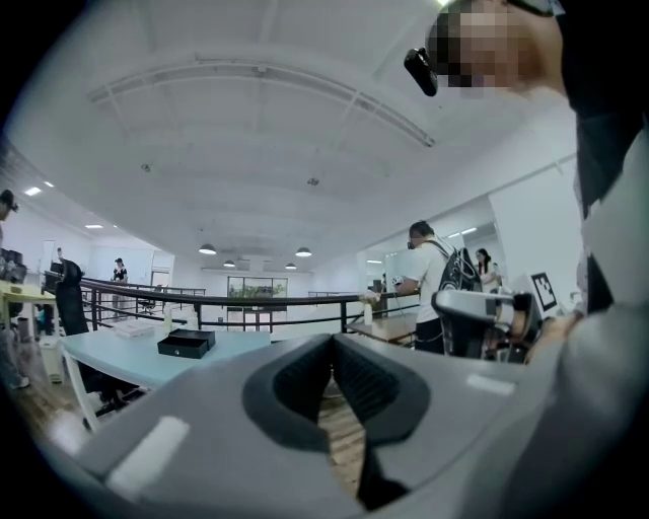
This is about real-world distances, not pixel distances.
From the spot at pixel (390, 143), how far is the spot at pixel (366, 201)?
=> 179.5 centimeters
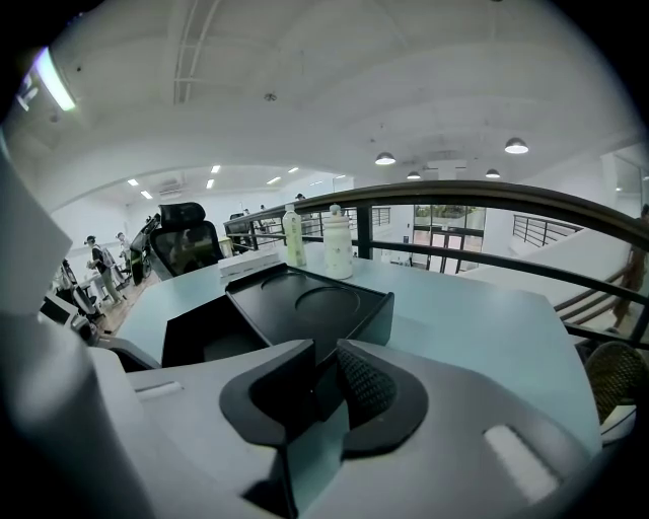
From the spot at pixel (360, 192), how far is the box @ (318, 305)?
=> 54.7 centimeters
